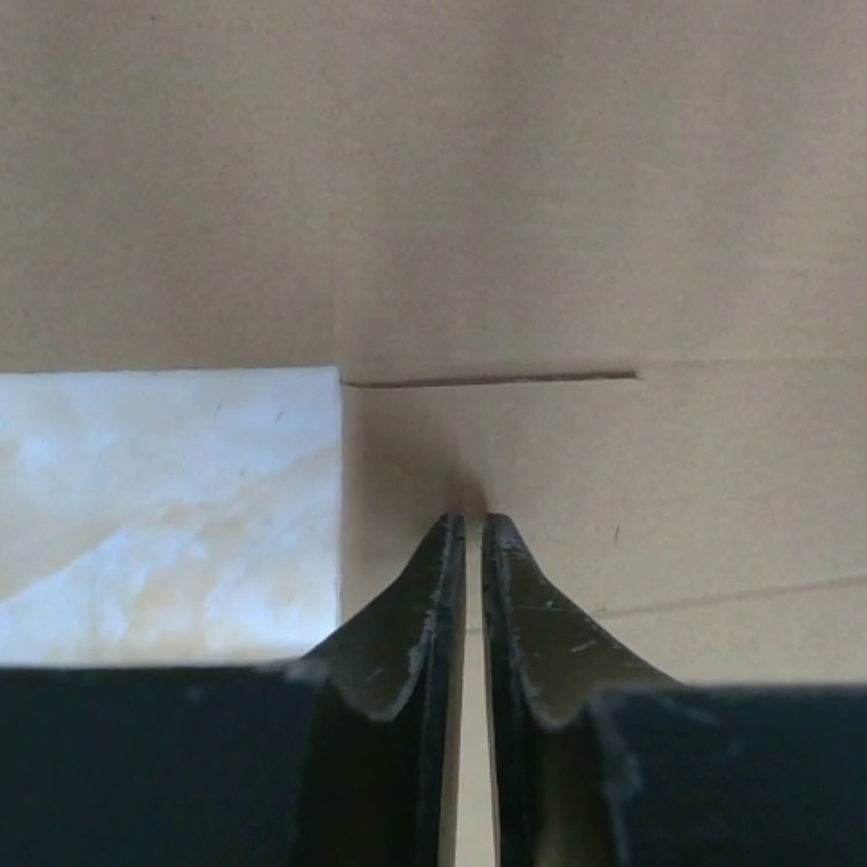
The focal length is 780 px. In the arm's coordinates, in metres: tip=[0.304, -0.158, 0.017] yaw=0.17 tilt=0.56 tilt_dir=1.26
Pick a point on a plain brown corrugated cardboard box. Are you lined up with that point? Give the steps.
Plain brown corrugated cardboard box: pixel (846, 217)
Where the gripper would land: (464, 520)
Error right in the image: about 0.078 m
Error up in the image: about 0.057 m
Image right, in the arm's axes = (cos(yaw), sin(yaw)) = (cos(0.17), sin(0.17)) = (0.986, 0.169)
Image up, in the arm's axes = (-sin(yaw), cos(yaw)) = (-0.169, 0.986)
Move = error right * image right + error up * image up = 0.078 * (0.986, 0.169) + 0.057 * (-0.169, 0.986) = (0.067, 0.069) m
Goal = tip + move = (0.304, -0.158) + (0.067, 0.069) = (0.371, -0.089) m
Distance to move = sqrt(0.067^2 + 0.069^2) = 0.096 m
Lined up (within 0.02 m)? 0.096 >= 0.02, so no
